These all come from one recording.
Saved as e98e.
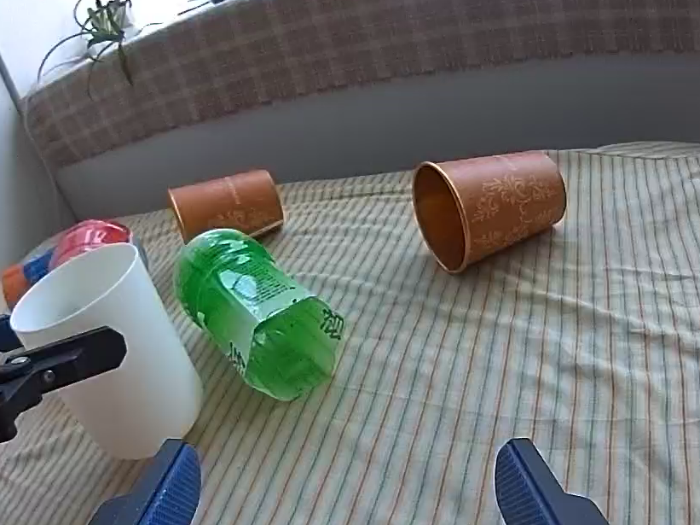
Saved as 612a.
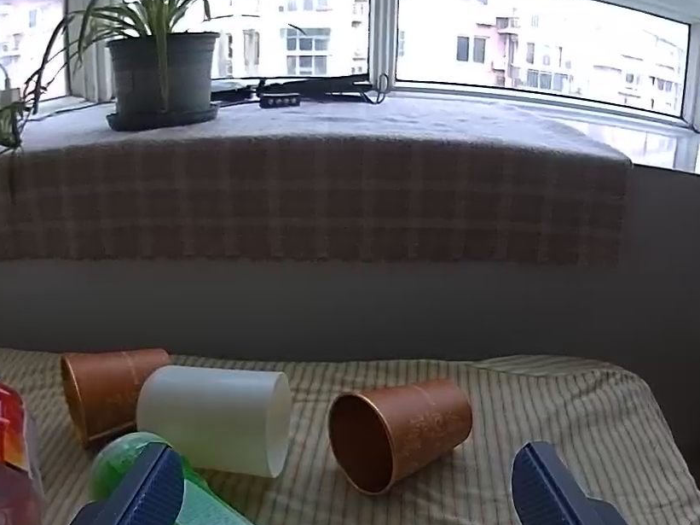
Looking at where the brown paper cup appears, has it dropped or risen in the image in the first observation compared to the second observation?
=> risen
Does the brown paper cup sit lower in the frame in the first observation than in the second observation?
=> no
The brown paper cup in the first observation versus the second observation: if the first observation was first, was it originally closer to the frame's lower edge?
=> no
